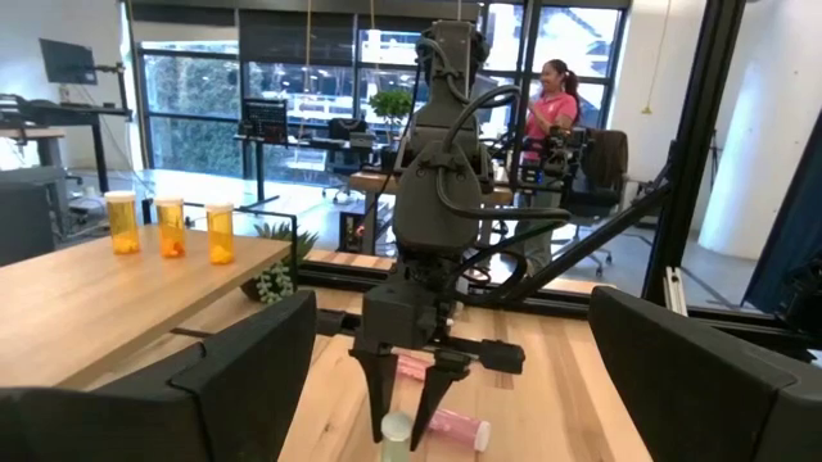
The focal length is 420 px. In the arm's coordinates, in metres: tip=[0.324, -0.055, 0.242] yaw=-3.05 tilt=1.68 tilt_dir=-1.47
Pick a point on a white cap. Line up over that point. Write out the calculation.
White cap: at (394, 427)
Going straight down, the gripper lands: below the picture
Gap right in the picture ≈ -0.008 m
Gap up in the picture ≈ 0.187 m
Picture right, in the arm's axes = (cos(yaw), sin(yaw)) = (cos(-3.05), sin(-3.05)) = (-0.996, -0.091)
Picture up, in the arm's axes = (-sin(yaw), cos(yaw)) = (0.091, -0.996)
Move = gap right × picture right + gap up × picture up = -0.008 × (-0.996, -0.091) + 0.187 × (0.091, -0.996) = (0.025, -0.186) m
Target = tip + move = (0.324, -0.055) + (0.025, -0.186) = (0.349, -0.241) m
Length of the move = √(0.025² + (-0.186)²) = 0.188 m
Lined up already (within 0.02 m)? 0.188 ≥ 0.02, so no
